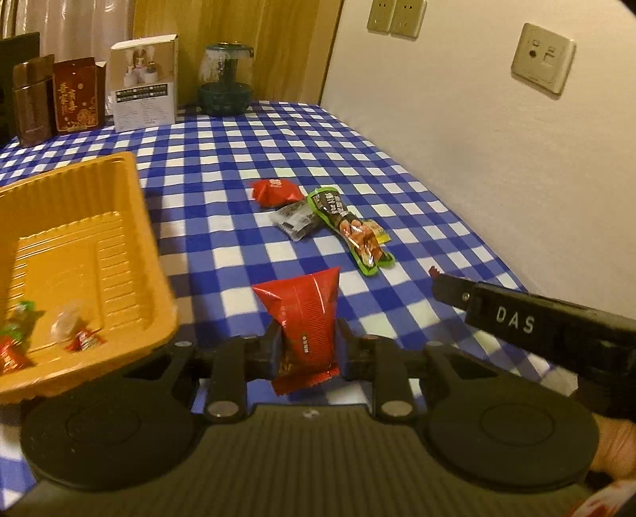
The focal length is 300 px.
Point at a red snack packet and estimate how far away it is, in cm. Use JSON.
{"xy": [301, 304], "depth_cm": 14.9}
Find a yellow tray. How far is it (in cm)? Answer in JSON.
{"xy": [76, 238], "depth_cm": 26.1}
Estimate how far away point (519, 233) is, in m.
0.34
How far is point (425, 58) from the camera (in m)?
0.42
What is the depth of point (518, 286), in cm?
33.0
